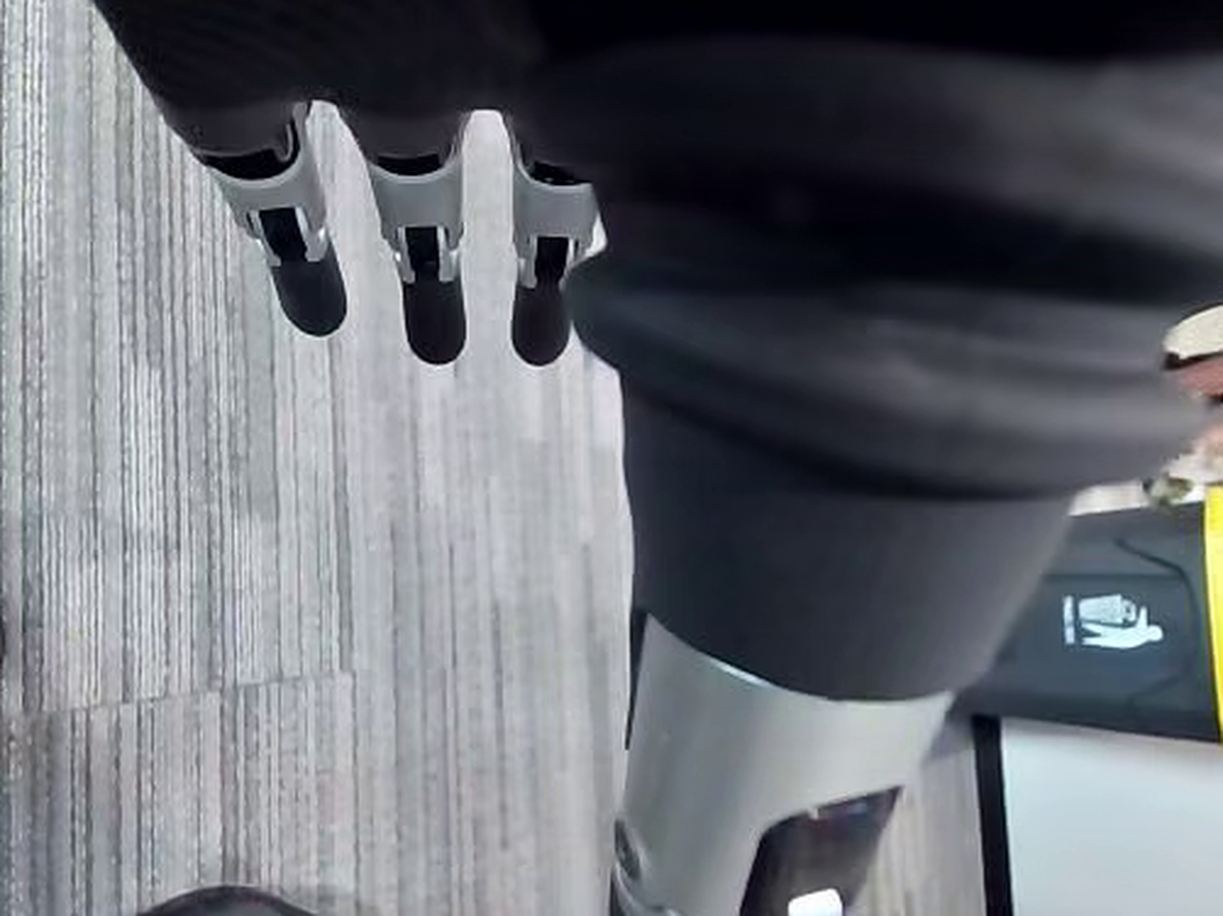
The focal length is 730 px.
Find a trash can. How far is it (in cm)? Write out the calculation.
Pixel: (1143, 633)
Opposite edges: (1117, 729), (1149, 509)
Size in pixels = sqrt((1149 - 1117)^2 + (729 - 509)^2) = 222 px
Actual size: about 34.7 cm
Depth = focal length * actual size / size in pixels = 730 * 34.7 / 222 = 114.1 cm
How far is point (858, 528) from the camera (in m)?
0.060
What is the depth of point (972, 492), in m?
0.057
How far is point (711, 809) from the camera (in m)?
0.079
